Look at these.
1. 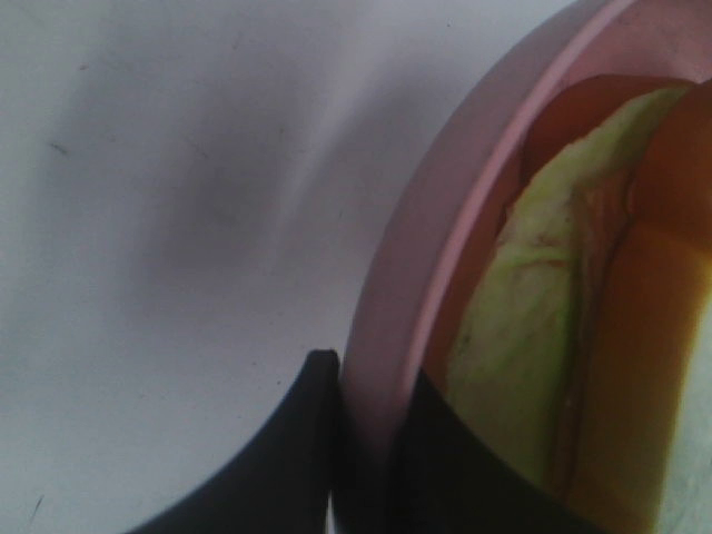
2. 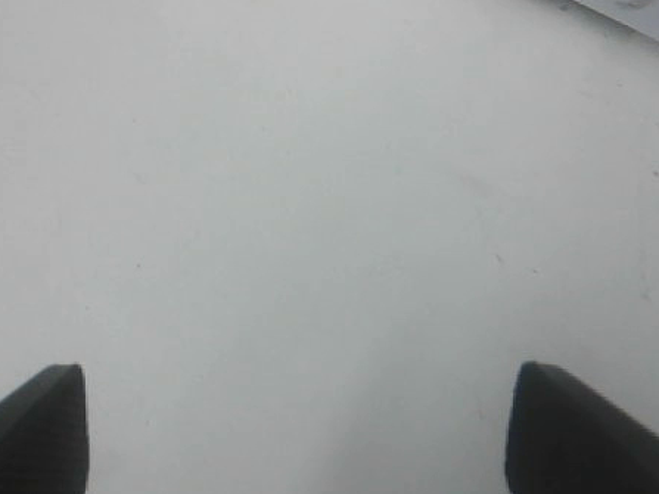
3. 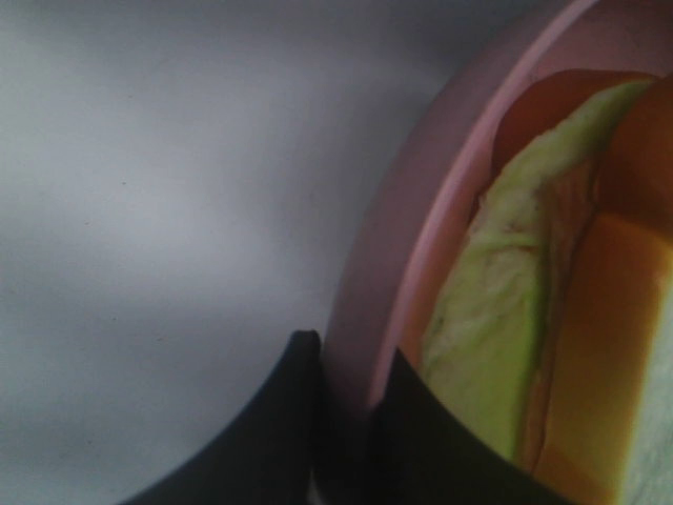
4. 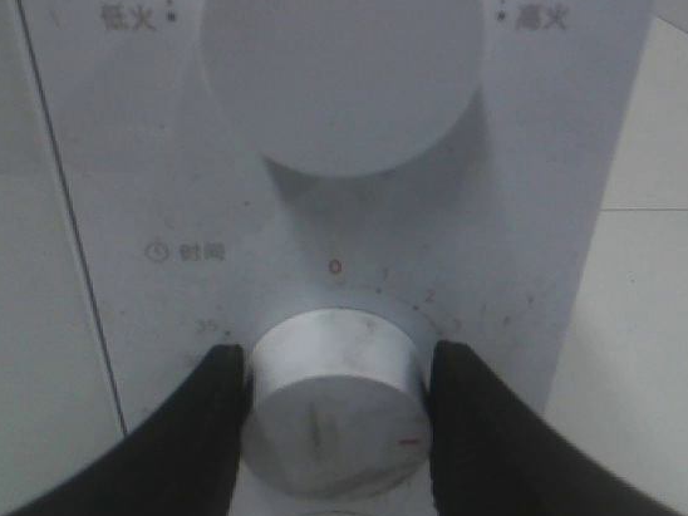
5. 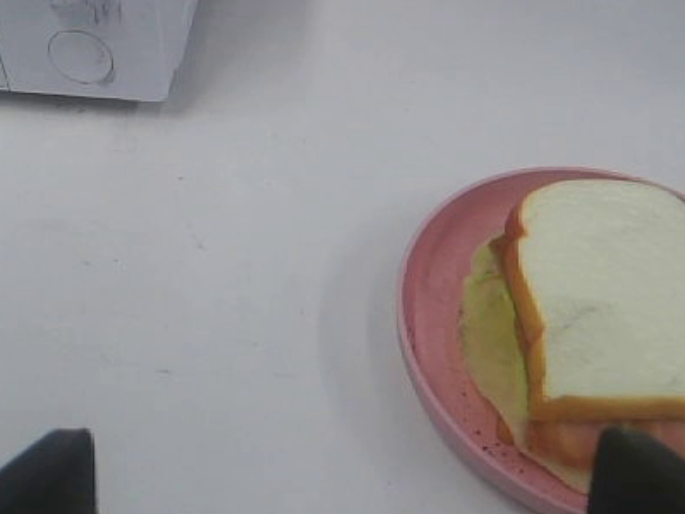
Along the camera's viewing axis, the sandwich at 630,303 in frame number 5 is 15.5 inches out.
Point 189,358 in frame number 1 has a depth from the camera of 8.2 inches.
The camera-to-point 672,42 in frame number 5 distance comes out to 24.6 inches.
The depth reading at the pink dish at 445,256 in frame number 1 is 3.2 inches.
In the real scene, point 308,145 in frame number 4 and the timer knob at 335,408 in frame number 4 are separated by 2.0 inches, point to point.
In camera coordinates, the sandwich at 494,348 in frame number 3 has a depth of 4.7 inches.
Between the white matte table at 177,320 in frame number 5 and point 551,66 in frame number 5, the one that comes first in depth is the white matte table at 177,320 in frame number 5.
